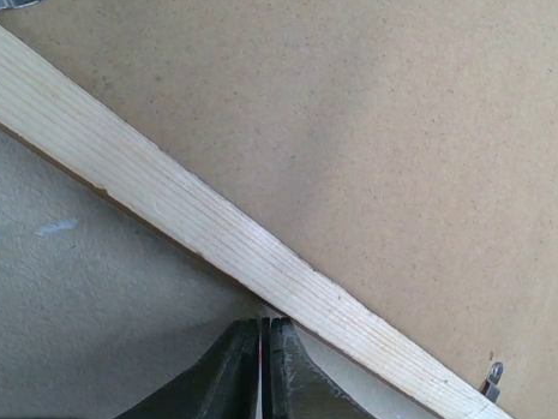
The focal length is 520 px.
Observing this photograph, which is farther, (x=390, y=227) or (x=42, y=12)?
(x=390, y=227)

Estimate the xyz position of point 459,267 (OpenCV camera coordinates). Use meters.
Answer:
(0.064, 0.020, 0.180)

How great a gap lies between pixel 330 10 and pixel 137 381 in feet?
0.364

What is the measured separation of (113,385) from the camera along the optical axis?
0.129 m

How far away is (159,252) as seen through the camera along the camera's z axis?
0.430 feet

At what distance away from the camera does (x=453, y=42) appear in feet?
0.543

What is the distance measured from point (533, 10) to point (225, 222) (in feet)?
0.457

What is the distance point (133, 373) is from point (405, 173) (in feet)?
0.325

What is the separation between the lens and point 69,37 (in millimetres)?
110

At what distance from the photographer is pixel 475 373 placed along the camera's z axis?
19.3 cm

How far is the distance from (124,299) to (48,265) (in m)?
0.020

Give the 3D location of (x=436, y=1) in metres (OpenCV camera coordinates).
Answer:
(0.048, -0.063, 0.160)

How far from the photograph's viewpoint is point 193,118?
0.126 m

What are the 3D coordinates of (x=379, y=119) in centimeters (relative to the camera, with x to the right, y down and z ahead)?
(3.0, -2.7, 15.5)

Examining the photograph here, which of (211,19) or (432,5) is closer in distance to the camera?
(211,19)

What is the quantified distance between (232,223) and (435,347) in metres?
0.098

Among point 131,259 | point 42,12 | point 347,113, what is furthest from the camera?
point 347,113

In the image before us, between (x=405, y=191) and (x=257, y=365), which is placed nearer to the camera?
(x=257, y=365)

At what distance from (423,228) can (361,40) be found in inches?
2.46

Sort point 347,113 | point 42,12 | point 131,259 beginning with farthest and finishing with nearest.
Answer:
point 347,113 > point 131,259 > point 42,12

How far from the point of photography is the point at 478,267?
18.5 cm

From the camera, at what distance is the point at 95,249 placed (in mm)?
123

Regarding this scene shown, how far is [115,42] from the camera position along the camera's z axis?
0.377 feet
